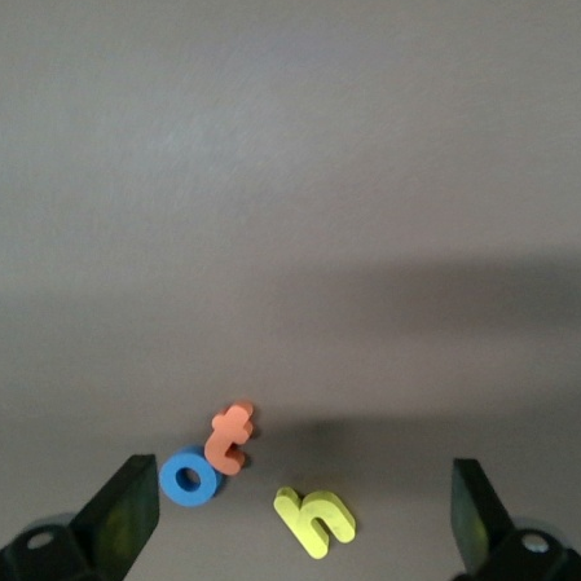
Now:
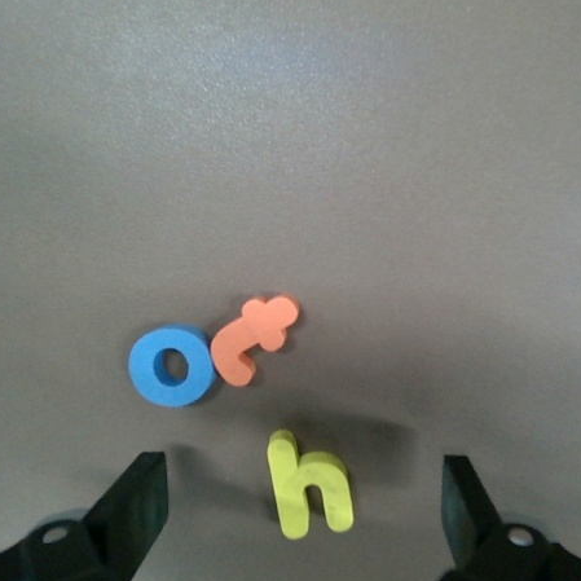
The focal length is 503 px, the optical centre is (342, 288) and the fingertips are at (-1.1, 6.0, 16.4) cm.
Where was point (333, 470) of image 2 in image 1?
[325, 503]
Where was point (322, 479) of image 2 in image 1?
[320, 511]
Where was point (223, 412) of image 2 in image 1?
[237, 492]
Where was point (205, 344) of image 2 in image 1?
[202, 457]
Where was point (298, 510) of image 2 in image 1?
[314, 538]
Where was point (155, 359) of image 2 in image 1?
[177, 478]
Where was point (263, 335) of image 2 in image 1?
[233, 436]
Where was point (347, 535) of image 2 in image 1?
[356, 541]
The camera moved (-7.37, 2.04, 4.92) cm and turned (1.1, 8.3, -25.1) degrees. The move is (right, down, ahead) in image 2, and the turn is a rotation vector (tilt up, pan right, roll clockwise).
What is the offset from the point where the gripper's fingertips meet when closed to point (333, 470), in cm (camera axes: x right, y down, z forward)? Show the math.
Match in image 1: (325, 503)
Lens distortion: small
Corrected for the turn = (325, 503) rotated by (-1.1, -8.3, 25.1) degrees = (157, 476)
Parallax in x = 157 - 333 = -176 px
Pixels from centre = 157 - 342 = -185 px
Depth = (focal length · move right - pixels from centre · move ahead) / parallax = (503 · (-7.37) - (-185) · 4.92) / (-176) = (-3707.11 - (-910.2)) / (-176) = -2796.91 / (-176) = 15.9 cm
Right of the camera = (x - centre x) · depth / focal length = (333 - 342) · 15.9 / 503 = -0.3 cm
Down from the camera = (y - centre y) · depth / focal length = (470 - 288) · 15.9 / 503 = 5.8 cm
From the fingertips = (right, down, depth) - fingertips = (-0.3, 5.8, 15.9) - (-1.1, 6.0, 16.4) = (0.8, -0.2, -0.5) cm
Would closing now pinch that exact spot? yes
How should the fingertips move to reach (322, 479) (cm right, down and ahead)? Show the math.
Match in image 1: (320, 511)
Lens distortion: small
Corrected for the turn = (320, 511) rotated by (-1.1, -8.3, 25.1) degrees = (149, 482)
Parallax in x = 149 - 322 = -173 px
Pixels from centre = 149 - 342 = -193 px
Depth = (focal length · move right - pixels from centre · move ahead) / parallax = (503 · (-7.37) - (-193) · 4.92) / (-173) = (-3707.11 - (-949.56)) / (-173) = -2757.55 / (-173) = 15.9 cm
Right of the camera = (x - centre x) · depth / focal length = (322 - 342) · 15.9 / 503 = -0.6 cm
Down from the camera = (y - centre y) · depth / focal length = (479 - 288) · 15.9 / 503 = 6.0 cm
From the fingertips = (right, down, depth) - fingertips = (-0.6, 6.0, 15.9) - (-1.1, 6.0, 16.4) = (0.5, 0.0, -0.5) cm
Would closing now pinch that exact spot? yes
